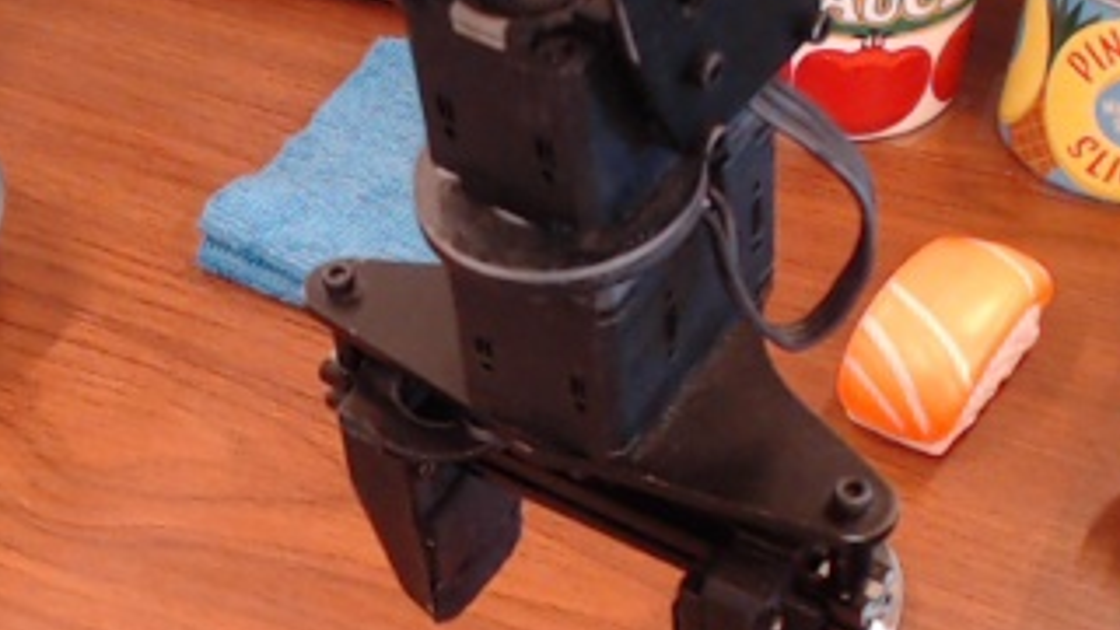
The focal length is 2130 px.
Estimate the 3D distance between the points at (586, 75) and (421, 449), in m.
0.101
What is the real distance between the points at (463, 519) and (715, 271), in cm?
7.6
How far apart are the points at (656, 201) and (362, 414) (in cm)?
8.0
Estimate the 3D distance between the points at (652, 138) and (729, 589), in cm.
7.4
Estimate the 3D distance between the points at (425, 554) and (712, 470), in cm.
6.9
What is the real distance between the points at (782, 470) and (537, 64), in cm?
8.0
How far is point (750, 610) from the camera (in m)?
0.311
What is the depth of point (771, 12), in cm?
26.7
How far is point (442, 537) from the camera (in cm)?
36.2
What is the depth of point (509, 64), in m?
0.260
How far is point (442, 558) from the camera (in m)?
0.365
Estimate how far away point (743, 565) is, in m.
0.314
